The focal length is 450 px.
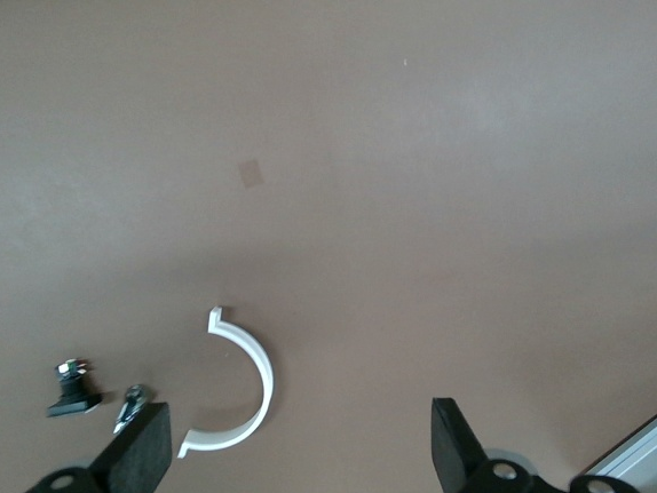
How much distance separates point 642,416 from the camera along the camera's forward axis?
1.805 feet

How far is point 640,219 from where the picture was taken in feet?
1.681

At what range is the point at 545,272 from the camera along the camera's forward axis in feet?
1.724

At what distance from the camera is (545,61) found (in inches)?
19.24

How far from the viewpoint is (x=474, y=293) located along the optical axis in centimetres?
53.2

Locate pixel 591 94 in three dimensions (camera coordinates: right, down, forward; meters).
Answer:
(0.296, -0.172, 0.493)

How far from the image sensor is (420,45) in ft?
1.606

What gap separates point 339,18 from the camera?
48.7cm

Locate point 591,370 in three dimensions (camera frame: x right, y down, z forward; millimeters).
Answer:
(324, 153, 543)

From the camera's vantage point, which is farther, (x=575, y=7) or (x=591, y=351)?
(x=591, y=351)

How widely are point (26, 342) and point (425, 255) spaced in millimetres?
505

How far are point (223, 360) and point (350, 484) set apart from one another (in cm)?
23.2

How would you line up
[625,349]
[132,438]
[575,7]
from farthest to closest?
[625,349] → [575,7] → [132,438]

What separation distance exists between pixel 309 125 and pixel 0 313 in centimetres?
44.7

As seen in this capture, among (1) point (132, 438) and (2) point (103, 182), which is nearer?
(1) point (132, 438)

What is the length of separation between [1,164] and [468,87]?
0.551 metres

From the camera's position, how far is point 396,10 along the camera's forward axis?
0.485m

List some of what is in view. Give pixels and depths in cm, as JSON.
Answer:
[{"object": "white curved clip", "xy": [267, 387], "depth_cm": 53.7}, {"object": "screw", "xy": [132, 403], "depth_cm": 55.3}]
